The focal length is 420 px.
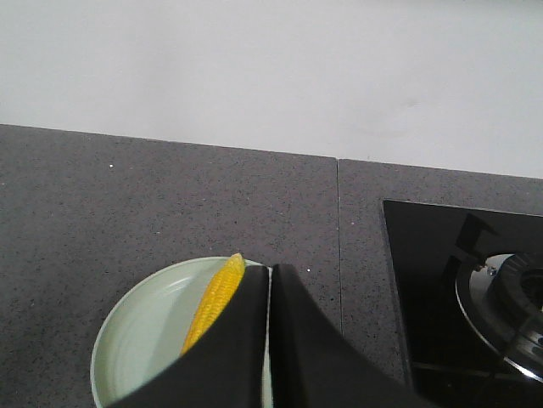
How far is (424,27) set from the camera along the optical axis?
0.533m

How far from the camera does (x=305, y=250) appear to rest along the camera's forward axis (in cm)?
49.3

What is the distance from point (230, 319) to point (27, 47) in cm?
67.1

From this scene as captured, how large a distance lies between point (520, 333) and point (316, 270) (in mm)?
199

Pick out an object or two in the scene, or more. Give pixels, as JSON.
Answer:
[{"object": "black glass gas hob", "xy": [462, 297]}]

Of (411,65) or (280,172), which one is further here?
(280,172)

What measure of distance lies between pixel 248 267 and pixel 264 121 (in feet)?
1.780

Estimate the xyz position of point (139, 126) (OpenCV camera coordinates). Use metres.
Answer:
(-0.209, -0.102, 0.669)

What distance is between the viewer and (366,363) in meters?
0.072

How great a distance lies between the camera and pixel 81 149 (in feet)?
2.119

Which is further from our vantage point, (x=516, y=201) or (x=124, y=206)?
(x=516, y=201)

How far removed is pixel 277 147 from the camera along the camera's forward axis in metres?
0.664

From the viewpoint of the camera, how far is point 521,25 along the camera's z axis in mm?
518

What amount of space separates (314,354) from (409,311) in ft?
1.261

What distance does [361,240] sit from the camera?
513 millimetres

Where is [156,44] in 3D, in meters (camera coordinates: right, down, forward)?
(-0.159, -0.203, 0.587)

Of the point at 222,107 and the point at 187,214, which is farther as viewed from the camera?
the point at 222,107

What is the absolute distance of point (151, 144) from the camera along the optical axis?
66.7 centimetres
